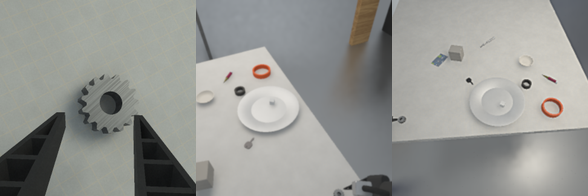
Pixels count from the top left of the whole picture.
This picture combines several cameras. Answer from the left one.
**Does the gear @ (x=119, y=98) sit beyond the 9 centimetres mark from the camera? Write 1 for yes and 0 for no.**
1

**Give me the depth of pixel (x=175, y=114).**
approx. 18.3 centimetres

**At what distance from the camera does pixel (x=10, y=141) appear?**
approx. 16.0 centimetres

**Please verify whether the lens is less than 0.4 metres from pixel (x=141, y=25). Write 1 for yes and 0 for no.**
1

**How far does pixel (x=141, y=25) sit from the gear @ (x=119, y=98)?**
approx. 5.2 centimetres

